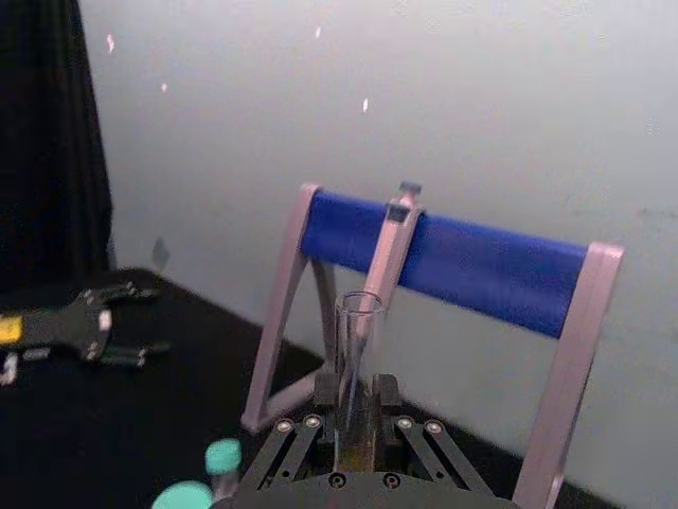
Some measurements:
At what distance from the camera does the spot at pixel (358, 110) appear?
0.507 m
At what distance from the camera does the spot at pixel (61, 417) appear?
0.463 m
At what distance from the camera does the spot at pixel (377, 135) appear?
0.499 m
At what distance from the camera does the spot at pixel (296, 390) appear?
0.525 m
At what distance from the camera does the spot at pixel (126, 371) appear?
0.553 m
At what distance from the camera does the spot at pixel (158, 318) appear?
0.699 m
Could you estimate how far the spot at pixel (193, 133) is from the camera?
0.717 m
